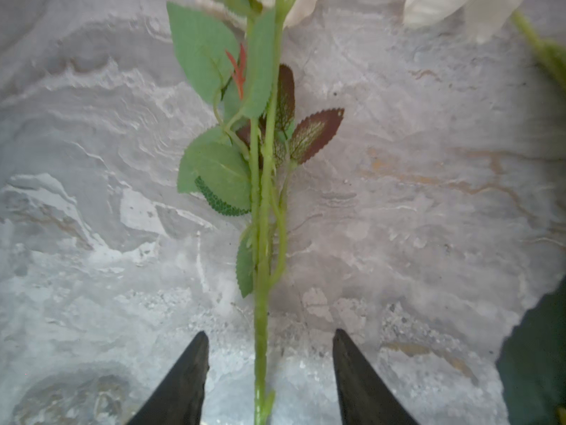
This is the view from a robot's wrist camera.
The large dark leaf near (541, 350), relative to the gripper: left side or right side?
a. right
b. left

a

